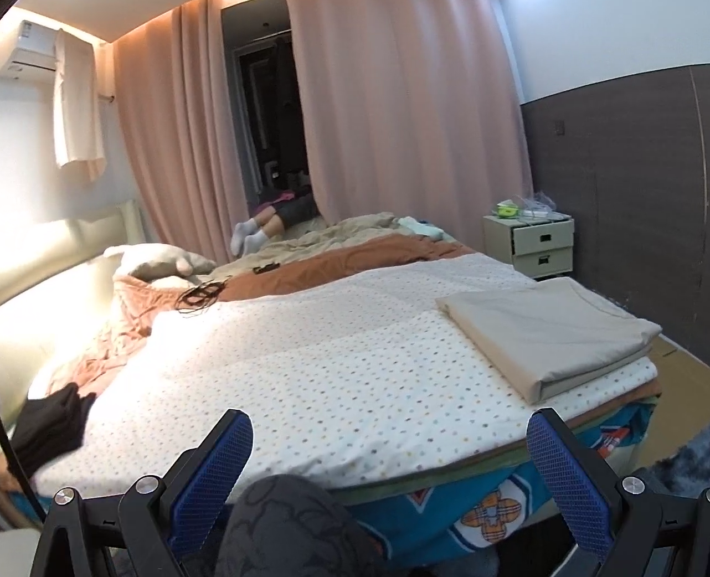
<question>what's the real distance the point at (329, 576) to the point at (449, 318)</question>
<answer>Approximately 0.607 meters.</answer>
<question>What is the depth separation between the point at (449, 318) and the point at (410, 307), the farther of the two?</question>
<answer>Approximately 0.145 meters.</answer>
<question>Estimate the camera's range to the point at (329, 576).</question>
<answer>Approximately 0.240 meters.</answer>
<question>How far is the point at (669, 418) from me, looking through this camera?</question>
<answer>Approximately 0.664 meters.</answer>
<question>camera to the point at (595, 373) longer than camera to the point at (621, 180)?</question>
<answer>No.</answer>
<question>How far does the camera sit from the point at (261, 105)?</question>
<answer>Approximately 2.763 meters.</answer>
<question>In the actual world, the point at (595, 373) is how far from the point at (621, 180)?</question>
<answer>Approximately 1.347 meters.</answer>
